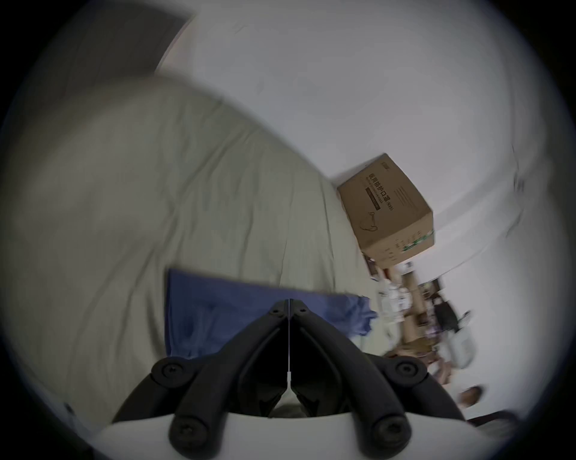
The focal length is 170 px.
Q1. Distance of the point at (x=306, y=114) from the lens?
A1. 85.1cm

Q2. how far apart the point at (x=359, y=196) and the point at (x=306, y=114)
A2. 65.3cm

Q3. Determine whether the point at (x=170, y=255) is positioned farther from the camera than the point at (x=263, y=240).
A3. no

Q4. what is distance of the point at (x=359, y=196) to the camera
A4. 112.7cm

Q5. Depth-wise, which is further back, the point at (x=212, y=116) or the point at (x=389, y=316)?
A5. the point at (x=389, y=316)

Q6. How far into the scene is the point at (x=228, y=293), counting from the camera?
A6. 25.1cm

